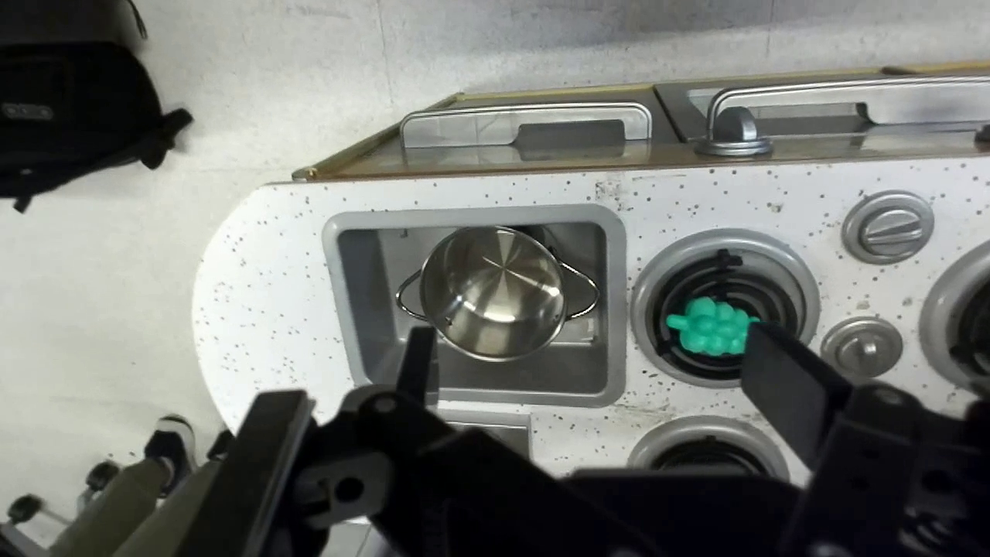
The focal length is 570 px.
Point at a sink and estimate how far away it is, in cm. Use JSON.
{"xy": [614, 309], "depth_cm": 46.8}
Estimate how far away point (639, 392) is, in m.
0.51
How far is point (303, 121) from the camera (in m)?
1.10
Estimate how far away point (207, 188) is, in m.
1.22
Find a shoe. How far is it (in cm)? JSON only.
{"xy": [168, 452], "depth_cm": 158.9}
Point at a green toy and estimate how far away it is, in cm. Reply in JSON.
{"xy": [707, 329], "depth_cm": 40.2}
